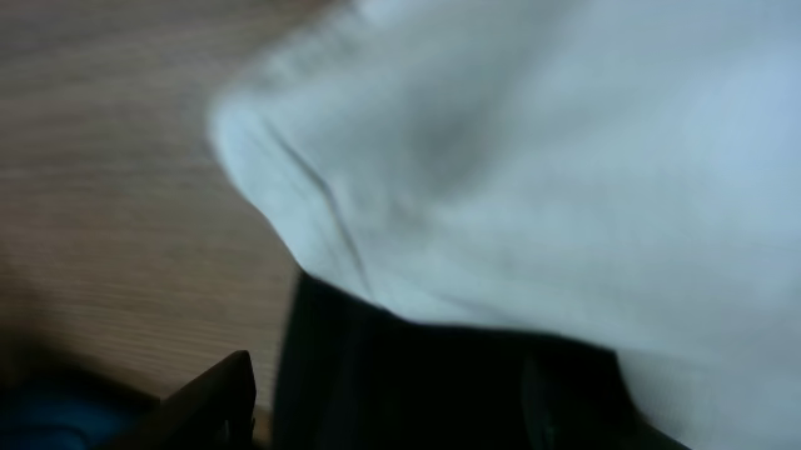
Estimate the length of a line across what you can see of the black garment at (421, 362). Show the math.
Actual size ≈ 10.6 cm
Edges: (280, 362), (616, 362)
Apparent size = 616 - 280 = 336 px
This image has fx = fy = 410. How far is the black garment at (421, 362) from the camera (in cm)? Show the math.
Distance = focal length × actual size / apparent size = 410 × 10.6 / 336 = 12.9 cm
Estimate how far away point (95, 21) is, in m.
0.140
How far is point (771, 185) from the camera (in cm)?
8.7
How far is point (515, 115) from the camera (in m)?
0.101
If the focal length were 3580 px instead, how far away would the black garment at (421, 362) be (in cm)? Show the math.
Distance = focal length × actual size / apparent size = 3580 × 10.6 / 336 = 112.9 cm
